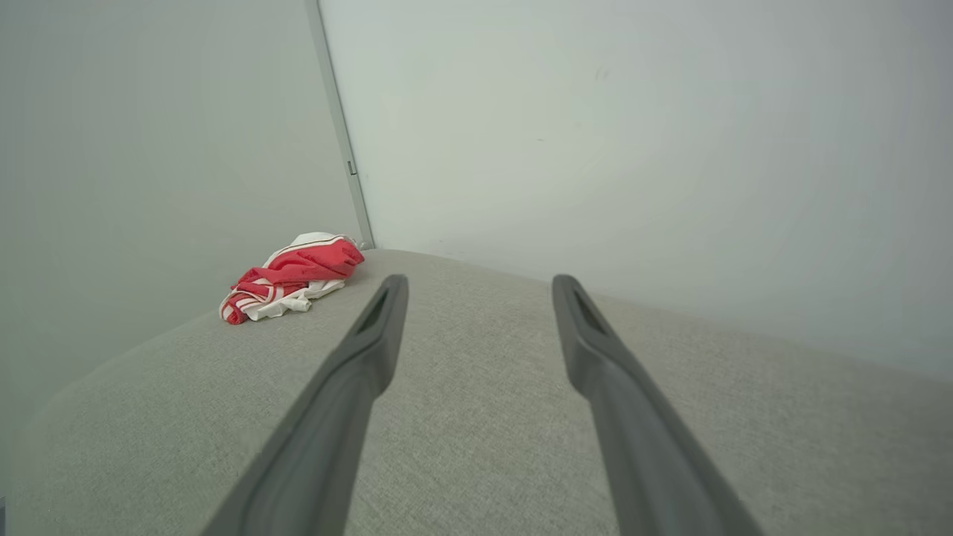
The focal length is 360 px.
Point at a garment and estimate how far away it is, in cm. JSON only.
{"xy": [306, 270], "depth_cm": 46.9}
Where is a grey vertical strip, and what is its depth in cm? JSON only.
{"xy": [332, 86], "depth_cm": 87.1}
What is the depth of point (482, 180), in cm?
71.9
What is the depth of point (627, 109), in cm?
50.9
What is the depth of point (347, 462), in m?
0.068
